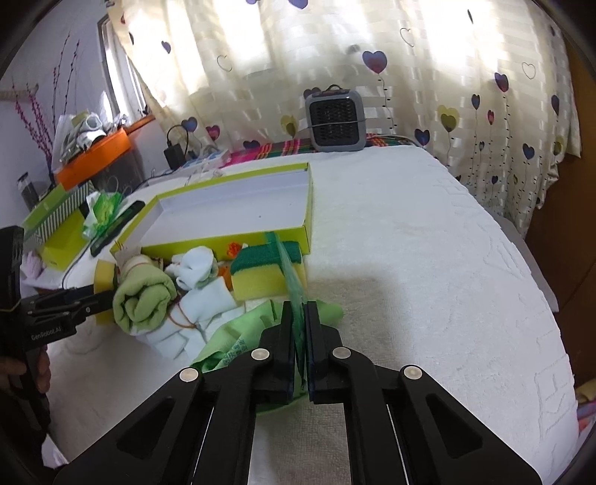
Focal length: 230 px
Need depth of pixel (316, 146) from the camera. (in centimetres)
44.4 centimetres.

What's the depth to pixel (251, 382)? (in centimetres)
6.0 centimetres.

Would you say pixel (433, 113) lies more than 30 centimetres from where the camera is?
Yes.

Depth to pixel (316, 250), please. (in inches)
8.7 inches.

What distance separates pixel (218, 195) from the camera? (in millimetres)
342 millimetres.

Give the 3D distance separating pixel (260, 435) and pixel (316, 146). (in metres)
0.477 metres.

